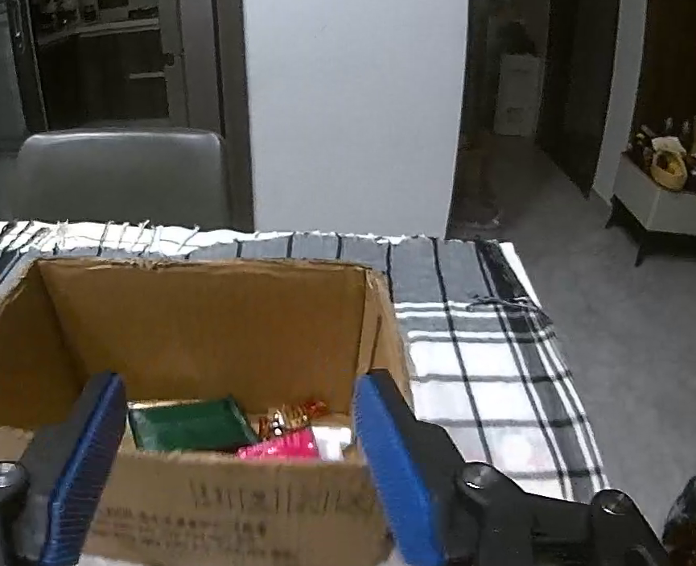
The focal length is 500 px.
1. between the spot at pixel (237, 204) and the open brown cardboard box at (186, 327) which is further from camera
The spot at pixel (237, 204).
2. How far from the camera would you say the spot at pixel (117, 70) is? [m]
Approx. 3.00 m.
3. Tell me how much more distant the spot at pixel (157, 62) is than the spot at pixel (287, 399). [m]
Approx. 2.60 m.
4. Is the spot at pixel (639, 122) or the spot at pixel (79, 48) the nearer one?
The spot at pixel (639, 122).
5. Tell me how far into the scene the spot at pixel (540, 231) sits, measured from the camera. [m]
Approx. 2.27 m.
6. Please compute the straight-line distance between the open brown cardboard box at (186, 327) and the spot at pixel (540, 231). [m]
Approx. 2.22 m.
